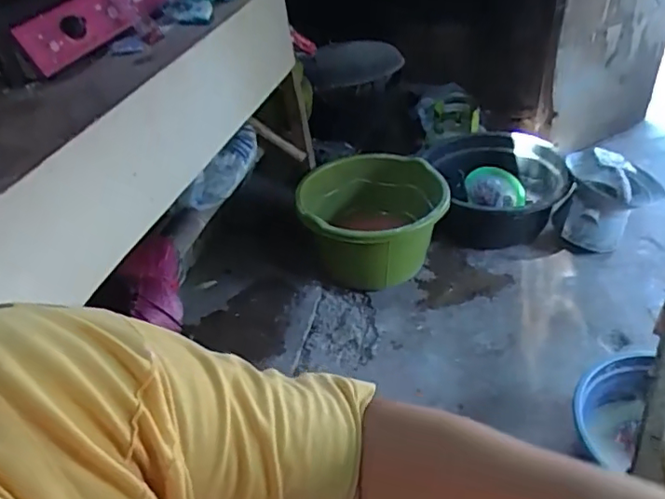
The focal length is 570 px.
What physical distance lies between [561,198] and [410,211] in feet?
1.73

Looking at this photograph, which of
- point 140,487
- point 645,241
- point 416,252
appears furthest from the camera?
point 645,241

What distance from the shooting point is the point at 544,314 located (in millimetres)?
1797

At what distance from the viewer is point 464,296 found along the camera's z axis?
1.91 m

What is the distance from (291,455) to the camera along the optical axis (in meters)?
0.29

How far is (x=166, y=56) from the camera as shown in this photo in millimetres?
1218

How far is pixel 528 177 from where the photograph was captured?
7.471ft

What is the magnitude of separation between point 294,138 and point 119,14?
32.68 inches

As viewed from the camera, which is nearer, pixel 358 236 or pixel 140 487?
pixel 140 487

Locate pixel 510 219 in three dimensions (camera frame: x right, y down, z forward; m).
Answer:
(0.600, -0.102, 1.903)

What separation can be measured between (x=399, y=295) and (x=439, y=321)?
0.17 m

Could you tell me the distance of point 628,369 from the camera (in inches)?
56.59

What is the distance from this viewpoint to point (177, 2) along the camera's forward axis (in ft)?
4.46

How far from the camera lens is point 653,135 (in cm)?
245.9

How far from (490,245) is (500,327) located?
1.167 ft

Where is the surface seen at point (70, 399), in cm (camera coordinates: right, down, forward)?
(-10.3, 5.9, 22.3)

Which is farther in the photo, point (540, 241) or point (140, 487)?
point (540, 241)

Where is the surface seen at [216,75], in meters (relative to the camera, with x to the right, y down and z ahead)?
(-0.270, -0.404, 1.317)

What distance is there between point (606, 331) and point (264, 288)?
3.710 feet

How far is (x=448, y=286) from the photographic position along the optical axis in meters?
1.92

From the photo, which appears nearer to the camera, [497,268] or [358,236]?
[358,236]

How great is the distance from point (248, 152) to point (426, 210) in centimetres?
63.5

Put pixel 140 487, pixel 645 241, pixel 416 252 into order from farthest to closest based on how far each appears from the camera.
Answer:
pixel 645 241 → pixel 416 252 → pixel 140 487
